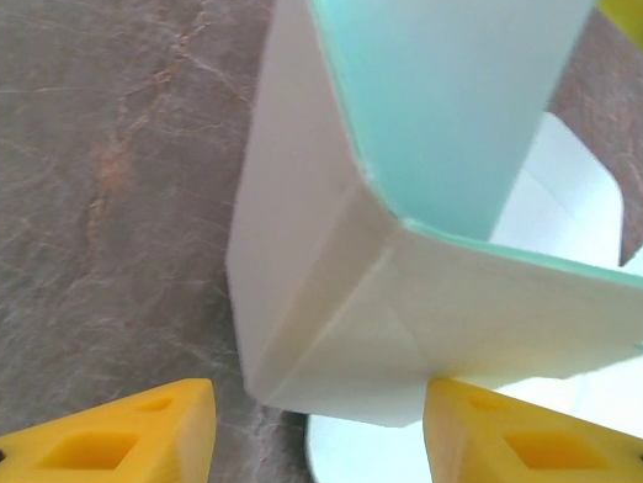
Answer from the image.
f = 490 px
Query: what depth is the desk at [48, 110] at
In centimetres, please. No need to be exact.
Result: Approx. 16 cm.
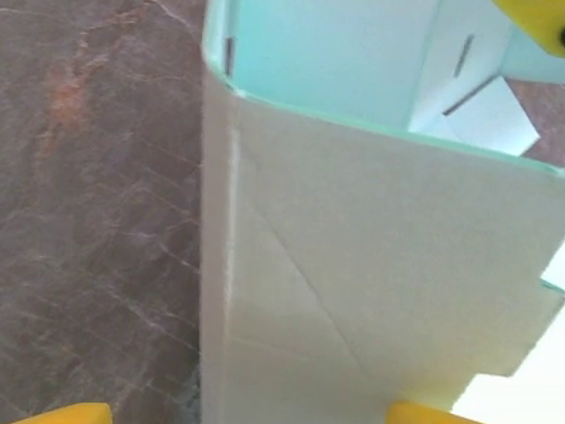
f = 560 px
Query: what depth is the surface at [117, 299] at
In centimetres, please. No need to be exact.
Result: Approx. 15 cm.
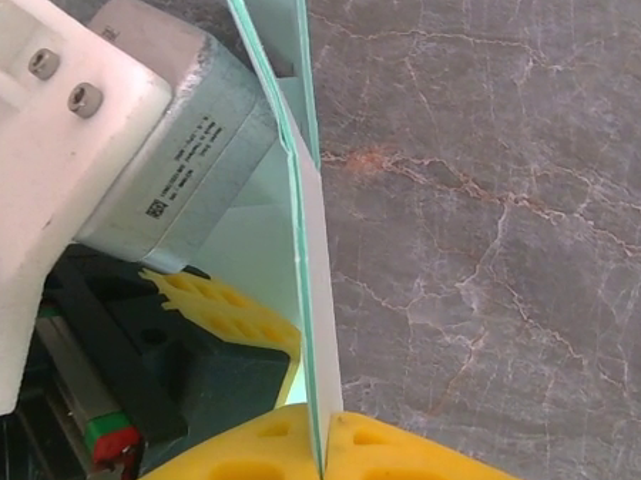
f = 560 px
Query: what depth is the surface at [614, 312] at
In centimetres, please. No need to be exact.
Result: Approx. 24 cm.
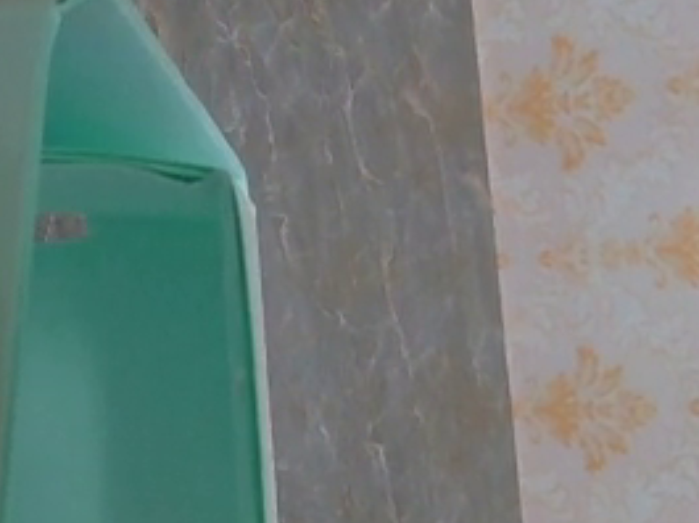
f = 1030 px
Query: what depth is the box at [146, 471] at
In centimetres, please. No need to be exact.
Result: Approx. 13 cm.
